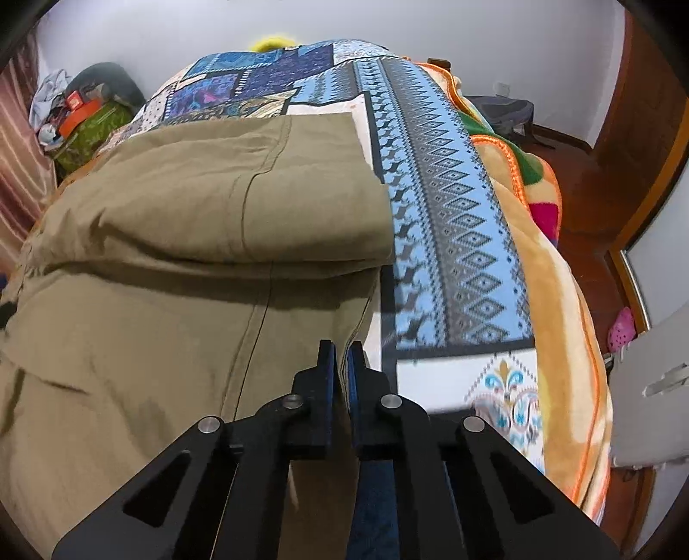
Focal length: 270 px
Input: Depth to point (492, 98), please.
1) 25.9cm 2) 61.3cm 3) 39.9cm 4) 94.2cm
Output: 4) 94.2cm
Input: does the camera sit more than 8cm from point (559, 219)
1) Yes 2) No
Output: 1) Yes
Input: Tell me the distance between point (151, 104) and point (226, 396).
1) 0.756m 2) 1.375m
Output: 1) 0.756m
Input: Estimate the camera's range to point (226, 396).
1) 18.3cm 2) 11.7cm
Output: 2) 11.7cm
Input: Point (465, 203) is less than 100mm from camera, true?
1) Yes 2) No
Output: 2) No
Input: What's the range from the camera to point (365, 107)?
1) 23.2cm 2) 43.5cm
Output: 1) 23.2cm
